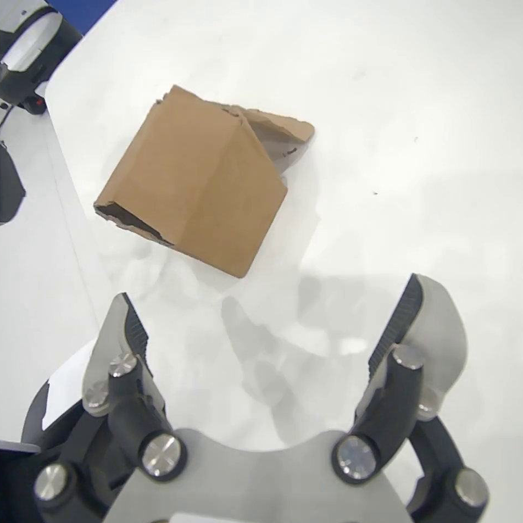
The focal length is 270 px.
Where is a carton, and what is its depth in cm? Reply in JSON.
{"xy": [194, 187], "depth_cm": 14.9}
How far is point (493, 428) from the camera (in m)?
0.14
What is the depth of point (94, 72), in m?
0.36
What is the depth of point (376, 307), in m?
0.17
